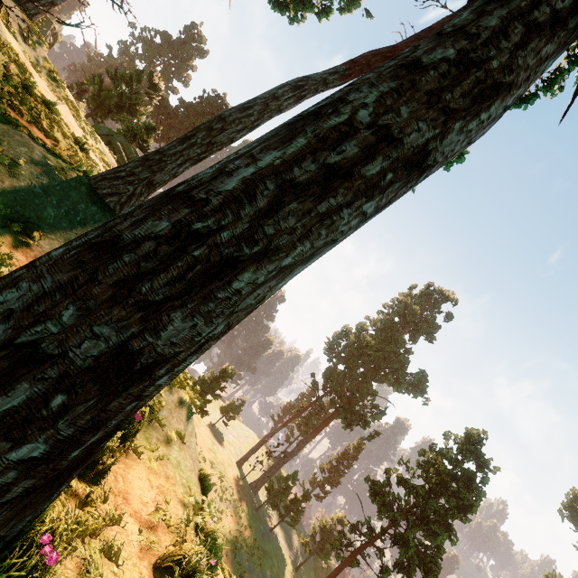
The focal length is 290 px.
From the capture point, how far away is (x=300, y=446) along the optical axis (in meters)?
40.6

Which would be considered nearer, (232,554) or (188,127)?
(232,554)

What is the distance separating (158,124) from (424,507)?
60506mm

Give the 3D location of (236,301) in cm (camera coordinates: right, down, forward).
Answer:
(-35, 8, 190)

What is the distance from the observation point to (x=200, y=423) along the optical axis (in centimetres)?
3856

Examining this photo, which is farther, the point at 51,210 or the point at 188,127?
the point at 188,127

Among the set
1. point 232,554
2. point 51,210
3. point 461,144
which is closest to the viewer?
point 461,144

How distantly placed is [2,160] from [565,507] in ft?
184

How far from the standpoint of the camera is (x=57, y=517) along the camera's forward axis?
2174 mm

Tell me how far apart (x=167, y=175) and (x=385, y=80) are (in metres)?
6.28

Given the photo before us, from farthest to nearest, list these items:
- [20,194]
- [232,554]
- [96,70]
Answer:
[96,70]
[232,554]
[20,194]

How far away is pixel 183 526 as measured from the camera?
3.37m

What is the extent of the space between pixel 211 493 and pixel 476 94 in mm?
36235

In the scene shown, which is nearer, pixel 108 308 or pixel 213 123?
pixel 108 308

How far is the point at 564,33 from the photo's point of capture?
257 centimetres

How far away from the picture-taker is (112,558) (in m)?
2.49

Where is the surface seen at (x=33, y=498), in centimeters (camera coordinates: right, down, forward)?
(-144, 119, 164)

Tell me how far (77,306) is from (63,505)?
2.08 m

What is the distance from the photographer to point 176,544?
3.12 meters

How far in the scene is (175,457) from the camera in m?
4.14

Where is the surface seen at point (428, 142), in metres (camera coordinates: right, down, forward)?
(1.06, -1.11, 2.20)

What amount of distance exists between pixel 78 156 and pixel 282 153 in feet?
35.4

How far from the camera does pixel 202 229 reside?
171 cm
